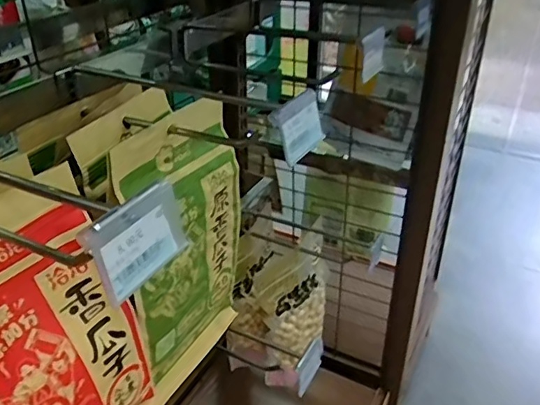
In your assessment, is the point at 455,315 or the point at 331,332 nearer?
the point at 331,332

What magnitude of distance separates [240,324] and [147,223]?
0.611m

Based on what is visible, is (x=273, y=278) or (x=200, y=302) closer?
(x=200, y=302)

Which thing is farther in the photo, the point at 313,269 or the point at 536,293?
the point at 536,293

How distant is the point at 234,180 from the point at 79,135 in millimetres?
149

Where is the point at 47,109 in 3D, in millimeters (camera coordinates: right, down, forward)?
(-171, -72, 408)

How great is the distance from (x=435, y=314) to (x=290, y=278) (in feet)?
2.427

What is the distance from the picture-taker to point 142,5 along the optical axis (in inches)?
26.32

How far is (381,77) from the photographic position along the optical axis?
2.525ft

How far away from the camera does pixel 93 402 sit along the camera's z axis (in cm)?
36.1

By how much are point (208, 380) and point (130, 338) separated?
0.646 m

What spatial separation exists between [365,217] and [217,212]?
529 millimetres

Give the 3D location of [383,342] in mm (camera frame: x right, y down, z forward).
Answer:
(214, 264, 996)

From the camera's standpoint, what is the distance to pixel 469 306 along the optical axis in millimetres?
1526

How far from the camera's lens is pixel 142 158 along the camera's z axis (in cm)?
37.5

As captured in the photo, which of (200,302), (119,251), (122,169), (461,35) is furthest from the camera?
(461,35)

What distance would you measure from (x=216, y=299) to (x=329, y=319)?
0.543 metres

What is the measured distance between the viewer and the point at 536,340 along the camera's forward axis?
150.8 centimetres

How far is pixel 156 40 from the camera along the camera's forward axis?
517 millimetres

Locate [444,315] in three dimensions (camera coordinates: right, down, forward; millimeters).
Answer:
(449, 292, 1359)

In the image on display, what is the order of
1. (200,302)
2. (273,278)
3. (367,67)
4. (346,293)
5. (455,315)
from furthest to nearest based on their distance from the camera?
(455,315)
(346,293)
(273,278)
(200,302)
(367,67)

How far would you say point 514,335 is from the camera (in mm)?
1518

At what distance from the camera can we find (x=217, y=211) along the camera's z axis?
461 mm
